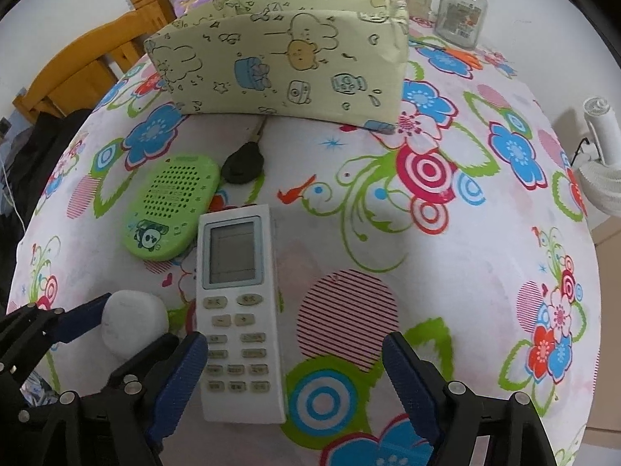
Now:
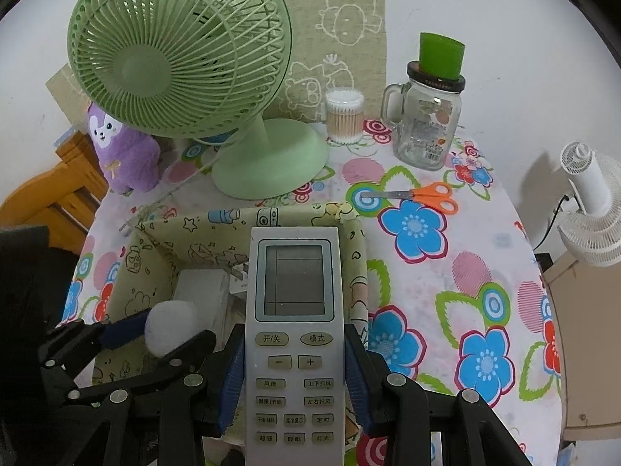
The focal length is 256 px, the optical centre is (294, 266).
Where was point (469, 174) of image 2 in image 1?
[494, 63]
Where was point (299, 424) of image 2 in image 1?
moved
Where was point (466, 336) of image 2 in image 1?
[493, 124]
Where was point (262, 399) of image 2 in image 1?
moved
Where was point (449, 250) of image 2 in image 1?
[474, 80]
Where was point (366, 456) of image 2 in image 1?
[408, 169]
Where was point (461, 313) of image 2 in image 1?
[487, 110]
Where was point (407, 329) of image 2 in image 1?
[439, 97]
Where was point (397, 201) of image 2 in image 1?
[431, 48]
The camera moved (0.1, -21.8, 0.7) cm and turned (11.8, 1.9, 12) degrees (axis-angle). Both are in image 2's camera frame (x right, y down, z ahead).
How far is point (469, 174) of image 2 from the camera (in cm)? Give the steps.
Same point in image 1: (494, 63)
Lens distortion: too large to triangulate
Depth by eye ≈ 29.3 cm
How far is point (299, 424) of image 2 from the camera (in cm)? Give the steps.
Same point in image 1: it moved, so can't triangulate
Depth by eye ≈ 9.3 cm
